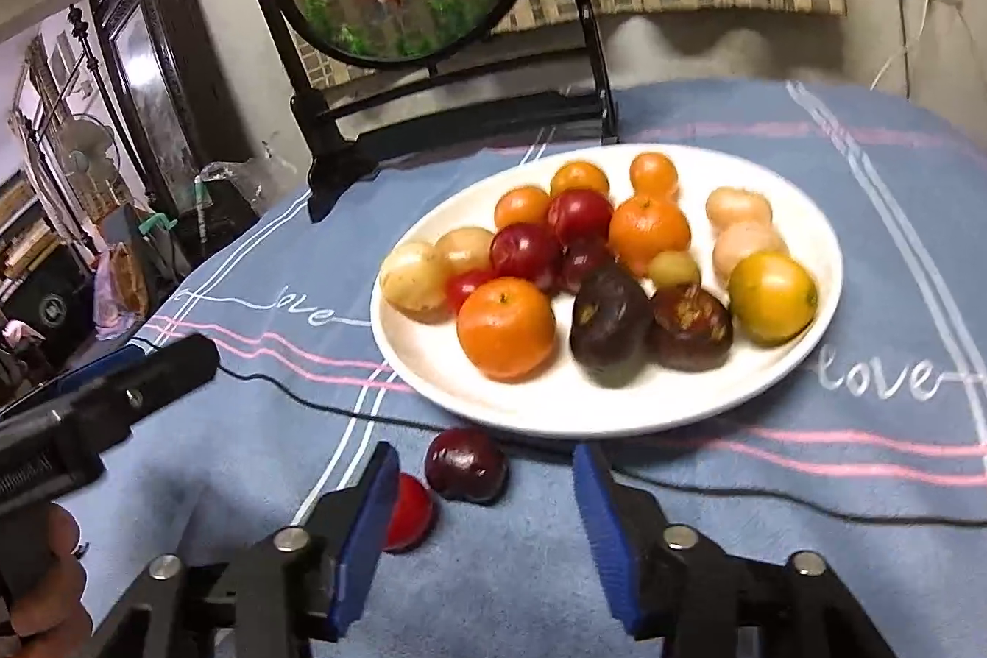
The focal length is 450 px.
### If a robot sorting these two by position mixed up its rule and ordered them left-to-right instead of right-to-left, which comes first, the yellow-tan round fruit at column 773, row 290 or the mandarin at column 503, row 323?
the mandarin

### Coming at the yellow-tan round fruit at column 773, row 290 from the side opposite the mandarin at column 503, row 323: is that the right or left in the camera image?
right

